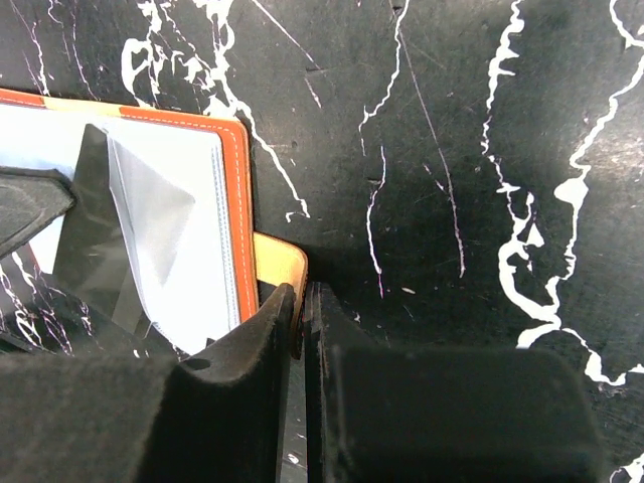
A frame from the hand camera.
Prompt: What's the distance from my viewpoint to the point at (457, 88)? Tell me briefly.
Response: About 10.1 centimetres from the camera.

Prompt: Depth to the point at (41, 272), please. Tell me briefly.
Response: Roughly 25.3 centimetres.

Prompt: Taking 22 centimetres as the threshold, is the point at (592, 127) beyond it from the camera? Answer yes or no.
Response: No.

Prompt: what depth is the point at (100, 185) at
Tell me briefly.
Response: The point at (100, 185) sits about 16.0 centimetres away.

